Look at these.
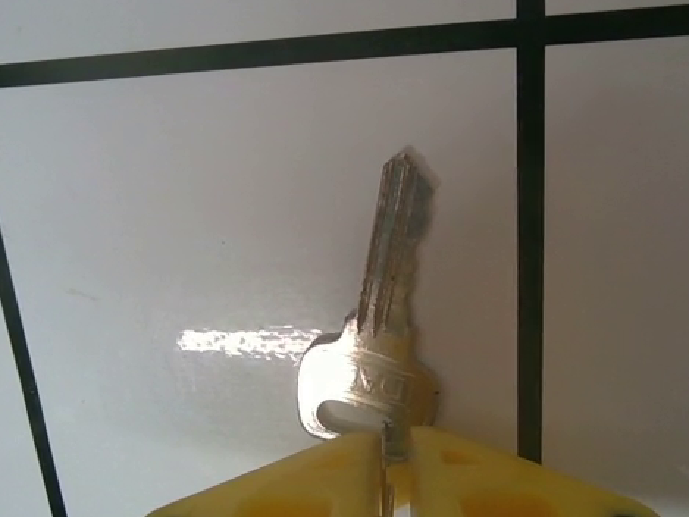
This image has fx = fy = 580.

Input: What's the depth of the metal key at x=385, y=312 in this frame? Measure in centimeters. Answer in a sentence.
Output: It's about 9.7 centimeters away.
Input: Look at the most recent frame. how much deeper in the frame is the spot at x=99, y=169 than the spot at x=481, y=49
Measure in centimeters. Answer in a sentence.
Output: My estimate is 2.3 centimeters.
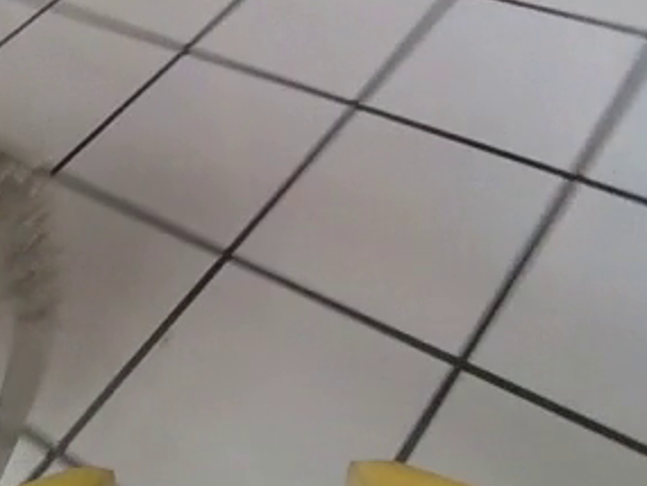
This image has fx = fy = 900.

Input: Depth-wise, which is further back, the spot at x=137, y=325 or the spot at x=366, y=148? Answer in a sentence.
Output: It would be the spot at x=366, y=148.
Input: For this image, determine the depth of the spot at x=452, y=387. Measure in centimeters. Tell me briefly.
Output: About 31.2 centimeters.
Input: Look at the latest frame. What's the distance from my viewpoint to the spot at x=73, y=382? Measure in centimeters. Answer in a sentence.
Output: That's 32.2 centimeters.
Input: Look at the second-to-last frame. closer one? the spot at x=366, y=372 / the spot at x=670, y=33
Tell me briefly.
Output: Closer: the spot at x=670, y=33
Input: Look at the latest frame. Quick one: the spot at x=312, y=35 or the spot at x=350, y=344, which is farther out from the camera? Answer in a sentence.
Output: The spot at x=312, y=35 lies farther out.
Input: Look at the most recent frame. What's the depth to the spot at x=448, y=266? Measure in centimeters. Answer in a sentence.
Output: The depth is 34.5 centimeters.
